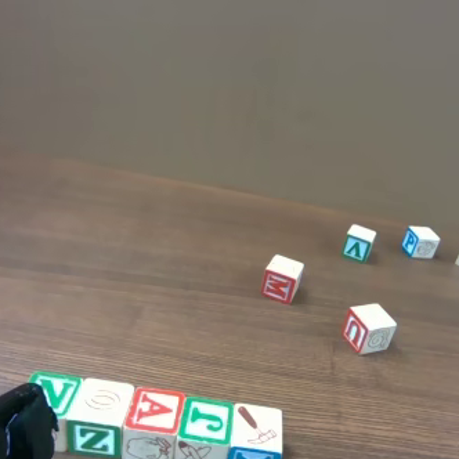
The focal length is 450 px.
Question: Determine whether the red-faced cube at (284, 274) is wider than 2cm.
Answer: Yes.

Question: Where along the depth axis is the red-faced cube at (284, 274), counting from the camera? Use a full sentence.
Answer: The camera is separated from the red-faced cube at (284, 274) by 40.7cm.

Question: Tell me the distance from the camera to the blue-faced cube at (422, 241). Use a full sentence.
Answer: As far as I can tell, the blue-faced cube at (422, 241) is 53.5cm from the camera.

